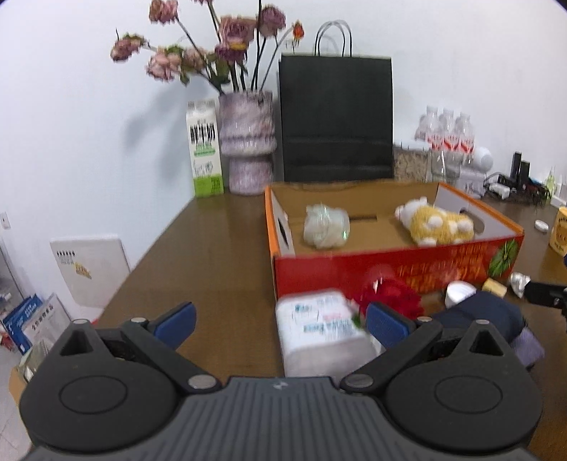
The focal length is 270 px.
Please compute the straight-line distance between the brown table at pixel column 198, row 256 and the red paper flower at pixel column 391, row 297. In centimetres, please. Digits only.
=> 28
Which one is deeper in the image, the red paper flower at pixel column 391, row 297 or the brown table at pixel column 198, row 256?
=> brown table
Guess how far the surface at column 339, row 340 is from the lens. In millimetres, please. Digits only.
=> 172
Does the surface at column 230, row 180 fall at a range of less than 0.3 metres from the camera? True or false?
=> false
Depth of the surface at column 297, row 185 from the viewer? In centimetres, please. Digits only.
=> 43
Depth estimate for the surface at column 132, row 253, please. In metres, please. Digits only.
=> 0.82
